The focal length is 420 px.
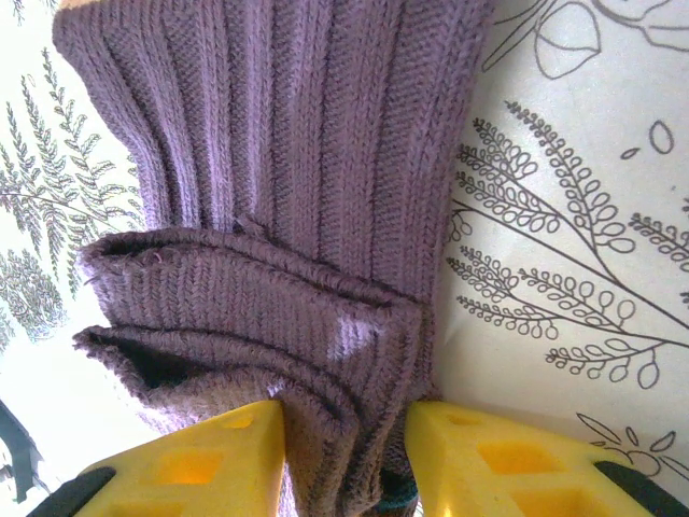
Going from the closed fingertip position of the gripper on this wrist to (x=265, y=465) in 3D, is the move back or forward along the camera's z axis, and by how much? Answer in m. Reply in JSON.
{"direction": "back", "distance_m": 0.019}

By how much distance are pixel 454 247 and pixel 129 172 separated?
0.326 ft

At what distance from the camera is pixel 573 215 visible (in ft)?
0.22

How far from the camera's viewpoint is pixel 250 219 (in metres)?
0.09

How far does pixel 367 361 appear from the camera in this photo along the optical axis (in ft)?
0.28

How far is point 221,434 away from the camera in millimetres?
74

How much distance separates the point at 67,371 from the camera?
195mm

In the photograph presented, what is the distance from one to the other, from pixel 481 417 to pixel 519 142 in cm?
5.0

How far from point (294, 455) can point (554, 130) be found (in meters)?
0.09

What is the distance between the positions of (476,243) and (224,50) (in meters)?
0.06

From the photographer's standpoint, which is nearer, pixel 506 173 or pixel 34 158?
pixel 506 173

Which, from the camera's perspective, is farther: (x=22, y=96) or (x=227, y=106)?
(x=22, y=96)

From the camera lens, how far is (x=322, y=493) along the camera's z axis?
0.10m

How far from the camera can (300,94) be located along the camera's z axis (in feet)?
0.25

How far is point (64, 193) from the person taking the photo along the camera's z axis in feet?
0.49

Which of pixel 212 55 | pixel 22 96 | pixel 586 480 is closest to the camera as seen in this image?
pixel 586 480

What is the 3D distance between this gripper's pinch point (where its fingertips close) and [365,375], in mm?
14

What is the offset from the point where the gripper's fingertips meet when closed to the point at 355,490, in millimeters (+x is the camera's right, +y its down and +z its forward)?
(1, 18, 4)

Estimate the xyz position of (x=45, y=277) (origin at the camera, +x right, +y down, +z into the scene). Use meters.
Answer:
(-0.129, 0.008, 0.178)

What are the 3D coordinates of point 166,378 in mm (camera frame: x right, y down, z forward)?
(-49, 32, 112)

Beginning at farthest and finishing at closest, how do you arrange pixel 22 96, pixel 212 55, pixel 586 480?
1. pixel 22 96
2. pixel 212 55
3. pixel 586 480

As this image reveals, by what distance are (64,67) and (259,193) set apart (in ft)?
0.29

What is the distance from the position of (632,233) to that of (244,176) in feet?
0.23

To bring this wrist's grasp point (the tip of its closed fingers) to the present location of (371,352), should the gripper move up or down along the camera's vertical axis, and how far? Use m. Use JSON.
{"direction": "up", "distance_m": 0.017}

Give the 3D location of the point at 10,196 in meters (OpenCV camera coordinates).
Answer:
(-0.141, -0.026, 0.173)

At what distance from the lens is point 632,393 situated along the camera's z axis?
69mm

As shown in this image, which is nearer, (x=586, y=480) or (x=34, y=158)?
(x=586, y=480)
